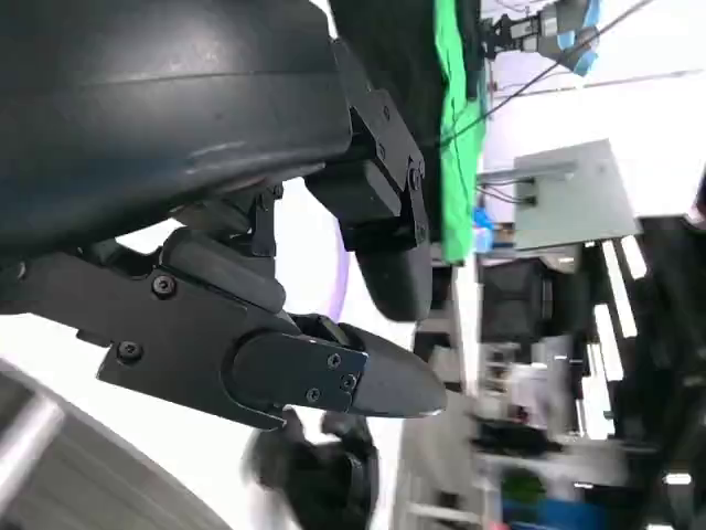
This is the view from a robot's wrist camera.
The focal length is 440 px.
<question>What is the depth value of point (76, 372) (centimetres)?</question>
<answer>Maybe 21.1 cm.</answer>
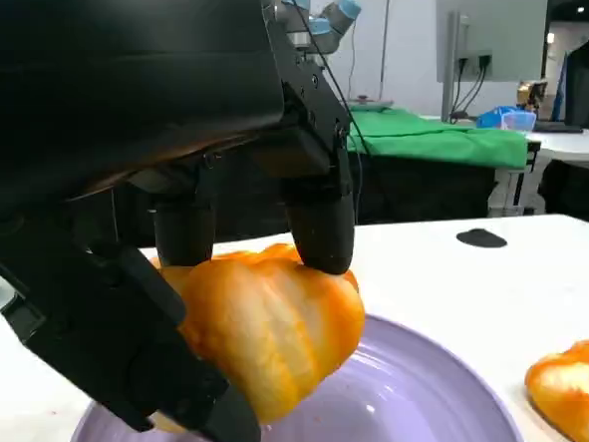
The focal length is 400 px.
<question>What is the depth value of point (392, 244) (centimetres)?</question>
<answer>Maybe 48.5 cm.</answer>
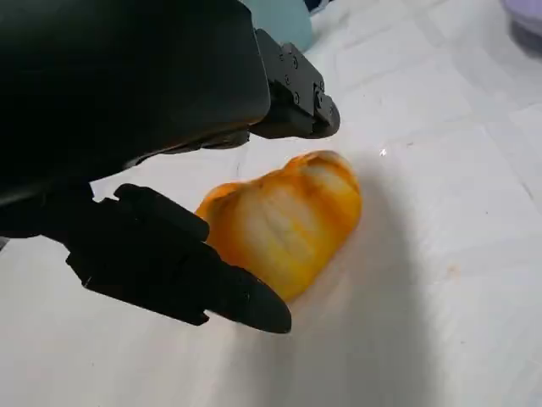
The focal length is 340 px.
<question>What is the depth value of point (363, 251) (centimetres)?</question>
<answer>Maybe 17.3 cm.</answer>
